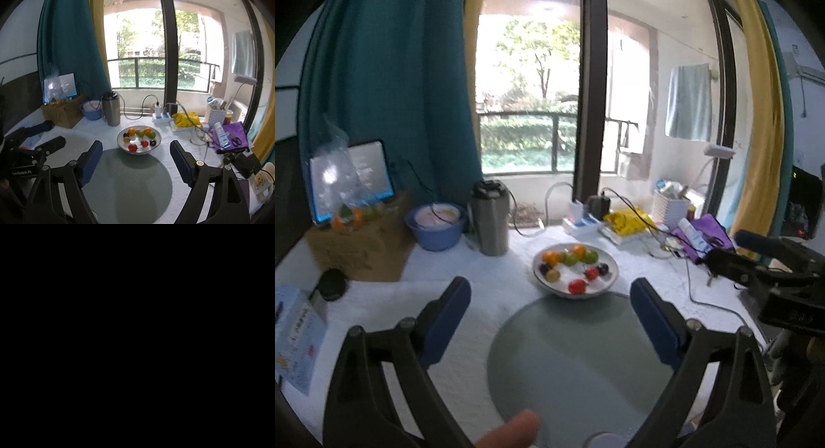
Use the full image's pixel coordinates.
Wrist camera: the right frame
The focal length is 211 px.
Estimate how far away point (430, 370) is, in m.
0.214
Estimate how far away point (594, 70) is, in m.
0.500
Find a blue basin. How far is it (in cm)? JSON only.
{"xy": [435, 227], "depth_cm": 43.3}
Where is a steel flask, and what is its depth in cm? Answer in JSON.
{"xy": [489, 220], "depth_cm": 44.6}
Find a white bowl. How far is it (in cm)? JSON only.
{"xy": [614, 272], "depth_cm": 41.2}
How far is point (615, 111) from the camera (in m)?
2.153
